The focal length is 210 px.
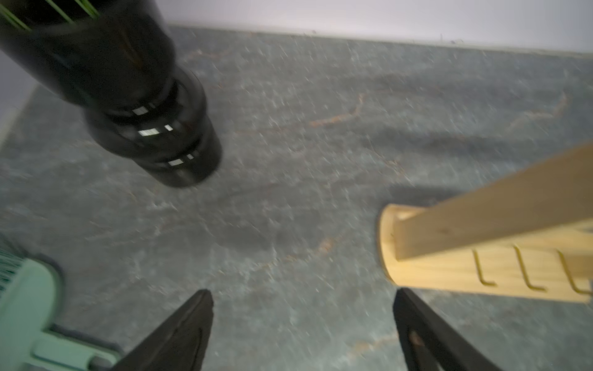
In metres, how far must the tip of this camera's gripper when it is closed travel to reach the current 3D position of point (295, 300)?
0.148

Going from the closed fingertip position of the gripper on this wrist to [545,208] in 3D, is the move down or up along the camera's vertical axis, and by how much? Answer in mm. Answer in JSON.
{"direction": "up", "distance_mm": 38}

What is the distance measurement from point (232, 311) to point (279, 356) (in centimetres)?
6.2

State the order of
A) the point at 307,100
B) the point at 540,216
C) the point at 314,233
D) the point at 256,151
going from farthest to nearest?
the point at 307,100 → the point at 256,151 → the point at 314,233 → the point at 540,216

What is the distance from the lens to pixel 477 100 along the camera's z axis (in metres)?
0.364

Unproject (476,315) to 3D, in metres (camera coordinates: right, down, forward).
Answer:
(0.200, 0.140, 0.234)

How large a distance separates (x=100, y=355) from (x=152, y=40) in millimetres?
262

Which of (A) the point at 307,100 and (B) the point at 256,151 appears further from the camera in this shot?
(A) the point at 307,100

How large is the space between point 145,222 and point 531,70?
708 mm

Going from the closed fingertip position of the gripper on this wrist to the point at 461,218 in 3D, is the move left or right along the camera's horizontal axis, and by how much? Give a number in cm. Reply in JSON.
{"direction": "right", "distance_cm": 12.3}

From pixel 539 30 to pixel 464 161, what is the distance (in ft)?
1.256

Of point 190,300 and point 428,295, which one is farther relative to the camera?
point 428,295

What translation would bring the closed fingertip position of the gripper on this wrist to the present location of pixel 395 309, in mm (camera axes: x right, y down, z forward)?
(45, 5, 1)

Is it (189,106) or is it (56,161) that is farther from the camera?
(56,161)

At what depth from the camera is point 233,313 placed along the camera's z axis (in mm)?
217

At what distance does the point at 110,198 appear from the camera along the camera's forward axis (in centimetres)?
25.0

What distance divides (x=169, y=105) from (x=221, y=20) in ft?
1.011

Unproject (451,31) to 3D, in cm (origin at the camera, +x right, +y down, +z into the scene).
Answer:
(31.6, -29.3, 43.1)

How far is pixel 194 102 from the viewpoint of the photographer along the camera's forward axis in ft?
0.662

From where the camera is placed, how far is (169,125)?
186 millimetres

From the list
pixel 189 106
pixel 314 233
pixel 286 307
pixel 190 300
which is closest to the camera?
pixel 190 300

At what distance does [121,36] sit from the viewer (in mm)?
124

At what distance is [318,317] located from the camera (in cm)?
22.1

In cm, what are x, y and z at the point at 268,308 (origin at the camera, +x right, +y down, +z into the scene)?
(-3.2, 12.4, 22.1)

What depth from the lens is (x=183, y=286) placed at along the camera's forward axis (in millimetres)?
222

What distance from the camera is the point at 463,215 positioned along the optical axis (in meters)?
0.156

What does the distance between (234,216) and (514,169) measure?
1.354ft
